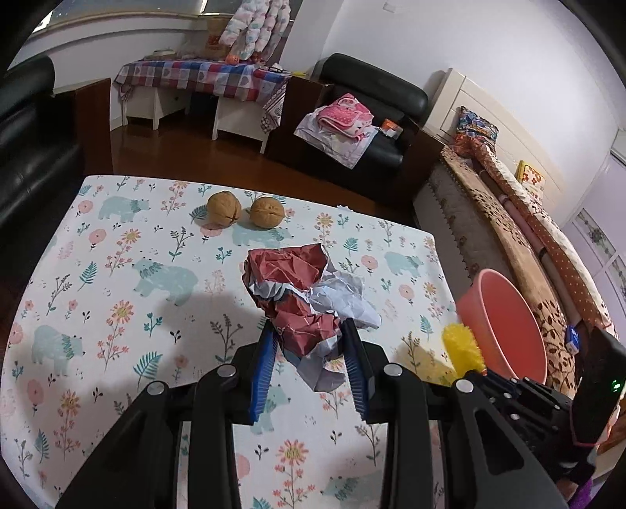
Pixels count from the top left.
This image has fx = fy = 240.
Determine whether the flowered tablecloth at pixel (117, 297) is located at a distance greater than 300 millimeters from the camera. Write 1 for yes and 0 for no.
=> 0
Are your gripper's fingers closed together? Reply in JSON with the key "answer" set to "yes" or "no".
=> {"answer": "no"}
How far back from the lens is the black sofa at pixel (372, 114)? Roughly is fine.
=> 1326 millimeters
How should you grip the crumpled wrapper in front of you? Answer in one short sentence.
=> Pinch it gently, as it is thin and could tear or crush further.
Would the point at (456, 87) be farther from the viewpoint than the point at (237, 210)? Write 1 for yes and 0 for no.
=> 1
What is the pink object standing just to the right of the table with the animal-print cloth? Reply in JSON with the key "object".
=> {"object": "a pink plastic bin or bucket"}
Where along the depth axis is the low checked table at pixel (204, 78), counting from the camera? Roughly is fine.
=> 983 millimeters
